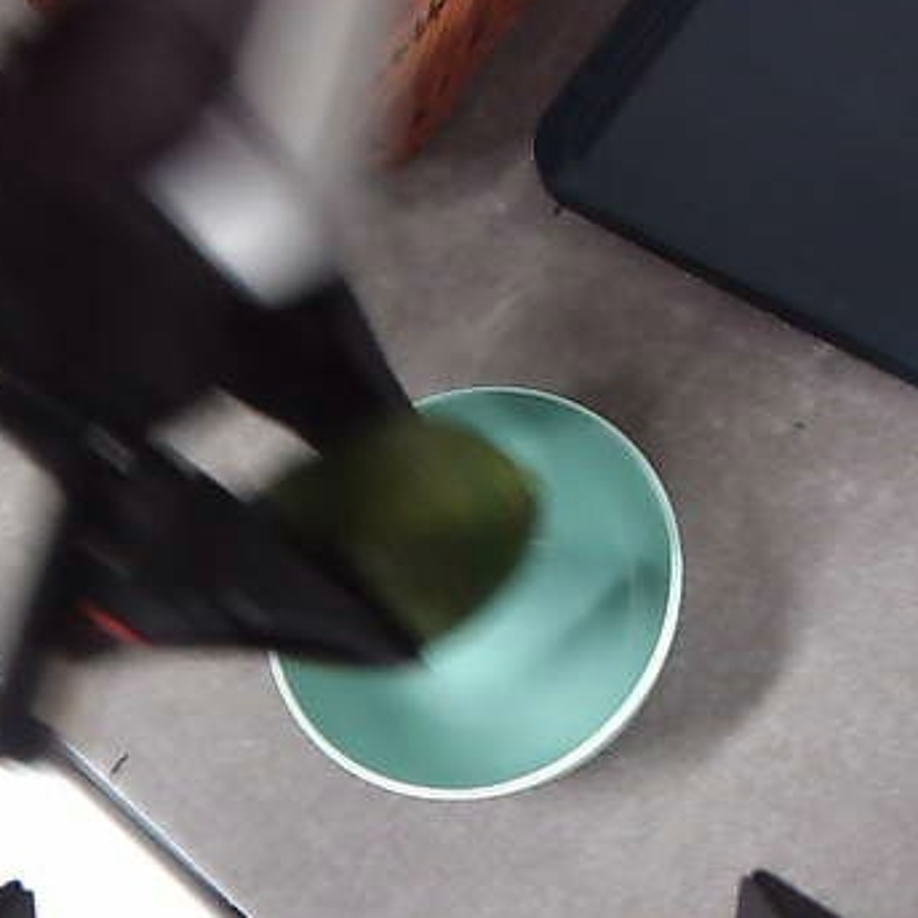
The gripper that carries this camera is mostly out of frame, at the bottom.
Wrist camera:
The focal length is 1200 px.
<question>Is the TCP nearer the avocado at (417, 519) or the bowl at (580, 671)?</question>
<answer>closer: the avocado</answer>
